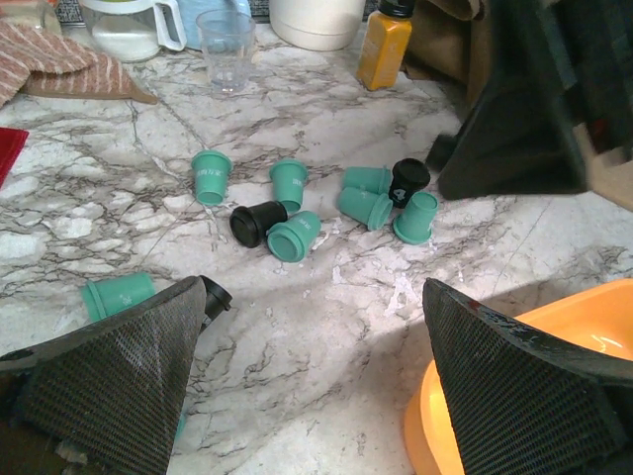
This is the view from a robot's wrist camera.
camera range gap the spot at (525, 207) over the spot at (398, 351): 0.121 m
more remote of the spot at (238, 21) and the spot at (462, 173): the spot at (238, 21)
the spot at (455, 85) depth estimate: 0.547 m
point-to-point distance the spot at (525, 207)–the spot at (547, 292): 0.107 m
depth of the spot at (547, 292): 0.353 m
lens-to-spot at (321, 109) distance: 0.468 m
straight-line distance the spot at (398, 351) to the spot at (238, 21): 0.398 m
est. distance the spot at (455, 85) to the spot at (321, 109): 0.216 m
